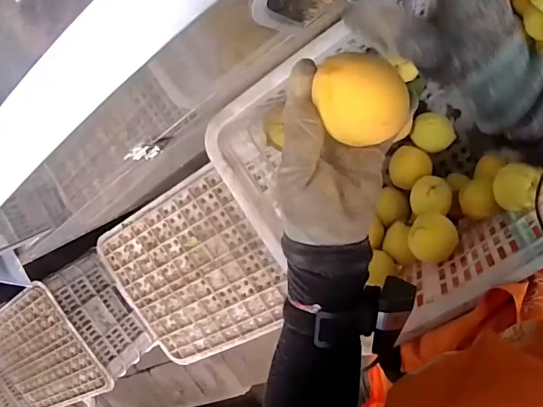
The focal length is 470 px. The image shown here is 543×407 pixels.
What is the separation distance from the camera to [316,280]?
0.359 m

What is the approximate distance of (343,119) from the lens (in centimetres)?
32.7

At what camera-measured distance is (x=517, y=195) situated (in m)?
0.570

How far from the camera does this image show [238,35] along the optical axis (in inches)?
26.43

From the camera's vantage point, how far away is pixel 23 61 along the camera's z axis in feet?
0.801
